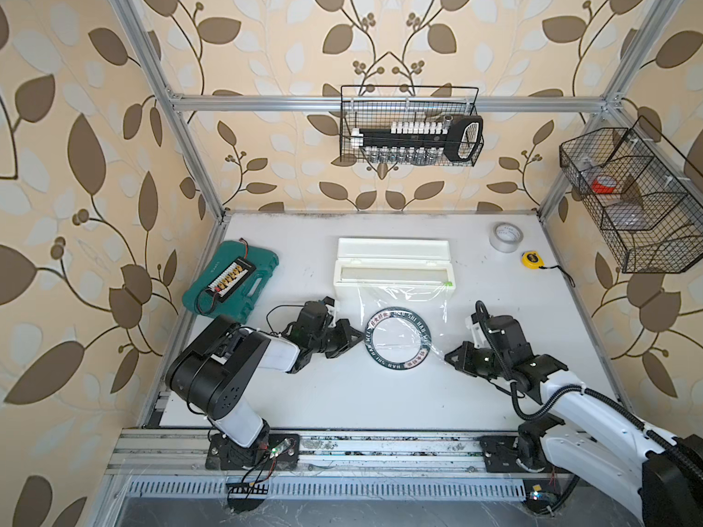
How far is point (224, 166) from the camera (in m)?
1.117
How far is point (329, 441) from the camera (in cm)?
77.7
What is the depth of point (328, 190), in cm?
118.9
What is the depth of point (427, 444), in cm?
77.3
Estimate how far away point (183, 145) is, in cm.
102.5
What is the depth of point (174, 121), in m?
0.967
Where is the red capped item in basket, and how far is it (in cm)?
(601, 184), 82.0 cm
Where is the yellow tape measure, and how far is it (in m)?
(530, 259), 1.064 m
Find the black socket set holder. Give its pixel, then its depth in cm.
(457, 139), 85.6 cm
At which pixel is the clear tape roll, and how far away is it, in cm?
(504, 237), 115.4 cm
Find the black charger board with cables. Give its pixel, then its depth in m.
(224, 286), 0.960 m
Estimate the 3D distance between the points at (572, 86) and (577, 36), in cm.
12.9
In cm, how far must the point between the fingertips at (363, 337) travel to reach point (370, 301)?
9.6
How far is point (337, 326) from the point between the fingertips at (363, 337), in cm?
10.5
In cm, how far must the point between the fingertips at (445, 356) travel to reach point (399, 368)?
11.9
